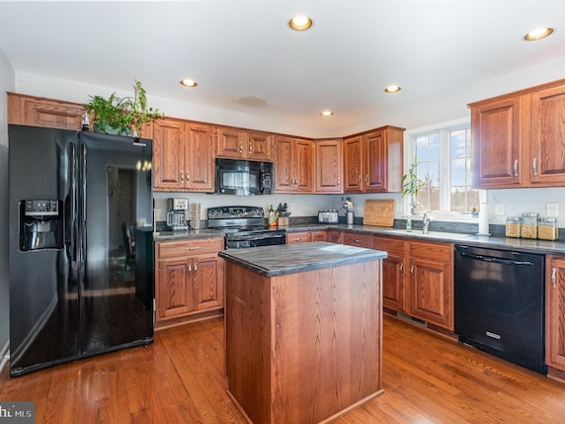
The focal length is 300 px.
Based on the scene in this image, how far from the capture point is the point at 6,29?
2.16 m

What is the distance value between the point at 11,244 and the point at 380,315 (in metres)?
2.64

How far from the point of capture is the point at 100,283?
2.46 meters

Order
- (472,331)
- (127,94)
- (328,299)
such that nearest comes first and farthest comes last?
1. (328,299)
2. (472,331)
3. (127,94)

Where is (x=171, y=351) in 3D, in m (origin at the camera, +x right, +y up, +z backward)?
(-0.97, -1.21, -2.62)

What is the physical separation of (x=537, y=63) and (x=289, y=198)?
3.10 meters

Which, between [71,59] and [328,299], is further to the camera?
[71,59]

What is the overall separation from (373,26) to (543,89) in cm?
149

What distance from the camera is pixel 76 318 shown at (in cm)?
238

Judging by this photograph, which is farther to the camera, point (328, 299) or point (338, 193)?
point (338, 193)

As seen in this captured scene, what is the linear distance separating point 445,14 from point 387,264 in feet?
7.57

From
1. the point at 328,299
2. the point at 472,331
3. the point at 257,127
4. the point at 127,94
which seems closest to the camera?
the point at 328,299

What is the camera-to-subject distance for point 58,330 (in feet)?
7.61

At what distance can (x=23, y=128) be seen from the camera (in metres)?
2.18

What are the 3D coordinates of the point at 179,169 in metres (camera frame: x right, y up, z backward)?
(-1.15, 0.47, -3.36)

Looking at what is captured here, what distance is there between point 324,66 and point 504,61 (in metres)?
1.56

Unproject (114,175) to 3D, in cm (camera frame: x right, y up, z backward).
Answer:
(-139, 30, -249)

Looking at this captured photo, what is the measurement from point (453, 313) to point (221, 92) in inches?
127

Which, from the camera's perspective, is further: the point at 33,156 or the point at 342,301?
the point at 33,156

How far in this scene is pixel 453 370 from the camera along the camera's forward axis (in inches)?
90.5

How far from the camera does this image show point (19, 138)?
85.2 inches

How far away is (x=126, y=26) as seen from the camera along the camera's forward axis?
2.12 m

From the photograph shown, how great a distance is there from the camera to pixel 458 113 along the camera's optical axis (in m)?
3.30
